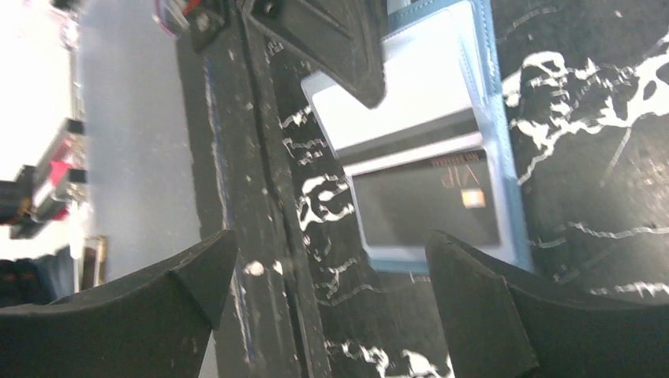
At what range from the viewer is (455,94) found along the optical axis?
163 millimetres

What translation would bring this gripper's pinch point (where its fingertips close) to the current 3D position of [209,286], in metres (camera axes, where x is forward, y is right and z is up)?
(-0.033, -0.041, -0.013)

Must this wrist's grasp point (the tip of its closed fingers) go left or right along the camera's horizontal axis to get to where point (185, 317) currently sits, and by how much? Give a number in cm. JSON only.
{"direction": "left", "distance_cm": 4.1}

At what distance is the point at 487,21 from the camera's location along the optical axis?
165 mm

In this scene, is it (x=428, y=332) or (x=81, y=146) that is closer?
(x=428, y=332)

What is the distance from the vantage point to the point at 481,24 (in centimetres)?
16.2

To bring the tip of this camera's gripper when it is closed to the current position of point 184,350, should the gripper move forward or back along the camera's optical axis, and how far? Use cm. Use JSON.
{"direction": "back", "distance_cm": 5.2}

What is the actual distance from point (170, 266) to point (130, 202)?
507 mm

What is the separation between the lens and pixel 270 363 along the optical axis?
313 mm

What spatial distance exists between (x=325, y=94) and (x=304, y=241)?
0.137 metres

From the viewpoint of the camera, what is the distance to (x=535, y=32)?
19.4 cm

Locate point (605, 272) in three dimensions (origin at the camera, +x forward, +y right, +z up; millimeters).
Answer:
(168, 134, -40)

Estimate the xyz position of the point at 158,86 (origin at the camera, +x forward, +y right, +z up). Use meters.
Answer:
(0.491, -0.255, 0.154)

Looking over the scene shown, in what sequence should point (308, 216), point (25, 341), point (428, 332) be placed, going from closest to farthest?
point (25, 341)
point (428, 332)
point (308, 216)

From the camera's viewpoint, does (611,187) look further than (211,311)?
Yes

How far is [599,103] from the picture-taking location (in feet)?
0.570

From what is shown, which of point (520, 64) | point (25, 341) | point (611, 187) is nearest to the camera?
point (25, 341)

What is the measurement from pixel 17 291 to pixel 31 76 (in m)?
0.557

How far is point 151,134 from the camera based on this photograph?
0.495 meters

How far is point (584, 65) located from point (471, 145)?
3.04 inches

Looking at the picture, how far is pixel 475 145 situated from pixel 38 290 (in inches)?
42.03

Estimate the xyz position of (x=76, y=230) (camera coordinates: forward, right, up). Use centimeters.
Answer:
(67.2, -51.3, -7.5)

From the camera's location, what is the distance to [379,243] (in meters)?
0.232

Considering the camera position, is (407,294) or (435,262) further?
(407,294)

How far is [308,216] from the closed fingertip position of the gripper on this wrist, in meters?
0.146

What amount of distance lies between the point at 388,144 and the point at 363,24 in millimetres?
65

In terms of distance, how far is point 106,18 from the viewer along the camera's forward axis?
0.657m
